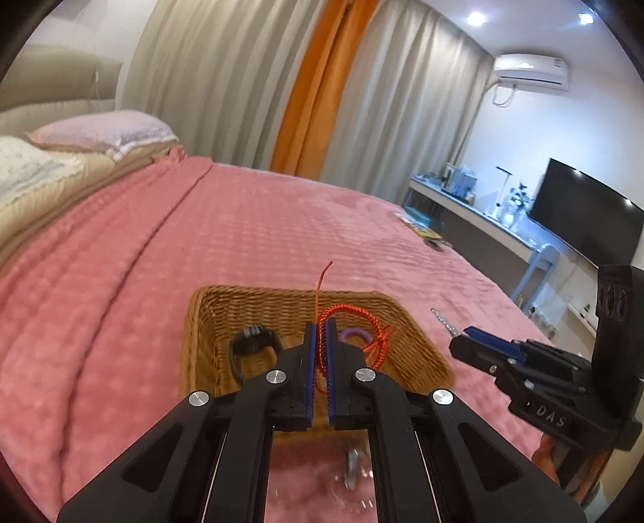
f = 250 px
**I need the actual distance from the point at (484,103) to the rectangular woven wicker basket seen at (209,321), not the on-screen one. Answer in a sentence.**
The distance separating the point at (484,103) and the rectangular woven wicker basket seen at (209,321) is roughly 2.92 m.

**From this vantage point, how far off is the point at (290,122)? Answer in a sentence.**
Looking through the camera, the point at (290,122) is about 1.64 m away.

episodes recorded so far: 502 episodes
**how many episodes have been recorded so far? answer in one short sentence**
502 episodes have been recorded so far.

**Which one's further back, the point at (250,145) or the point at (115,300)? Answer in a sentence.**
Of the point at (250,145) and the point at (115,300), the camera is farther from the point at (250,145).

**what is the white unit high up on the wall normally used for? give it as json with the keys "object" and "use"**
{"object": "air conditioner", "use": "cooling or heating the room"}

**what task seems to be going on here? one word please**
sorting

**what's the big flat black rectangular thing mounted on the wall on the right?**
a tv

